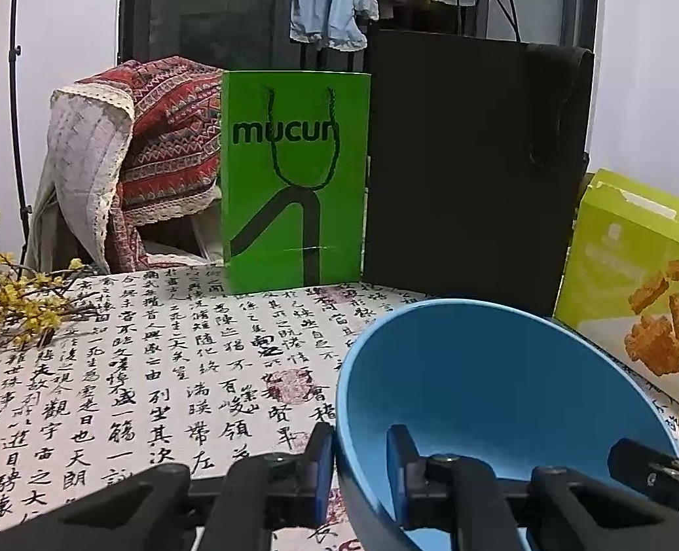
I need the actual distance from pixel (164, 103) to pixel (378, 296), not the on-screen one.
I get 28.7 inches.

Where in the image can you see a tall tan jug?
There isn't a tall tan jug in this view.

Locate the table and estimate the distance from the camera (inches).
(105, 402), 15.9 inches

